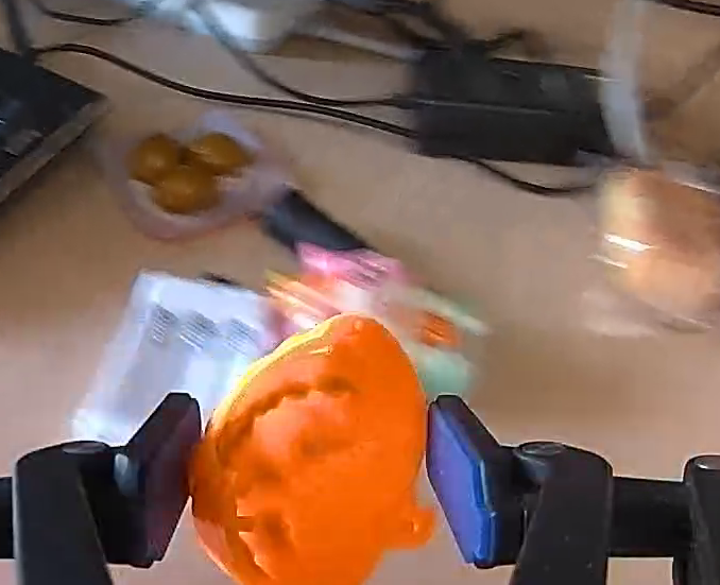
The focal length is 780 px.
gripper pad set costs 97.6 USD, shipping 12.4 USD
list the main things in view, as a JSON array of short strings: ["gripper jaws", "orange rounded object", "white tray-like item", "dish with three round brownish-orange things", "blurry colourful items", "black power adapter", "black cables", "clear container", "dark device at left edge"]
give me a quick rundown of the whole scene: A two-jaw gripper is at a bright orange, rounded object with a bumpy surface, above a light wooden-looking desk. Behind it are a blurry pile of colourful items, a white tray-like item, a dish with three brownish-orange round things and a clear container. Black cables and a black power adapter run along the back, with part of a dark device at the left.
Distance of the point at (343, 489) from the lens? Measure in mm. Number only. 116
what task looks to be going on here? gripping an orange object
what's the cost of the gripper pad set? 97.6 USD
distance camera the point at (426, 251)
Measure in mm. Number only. 330
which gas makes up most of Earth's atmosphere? nitrogen
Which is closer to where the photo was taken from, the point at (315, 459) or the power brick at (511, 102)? point at (315, 459)
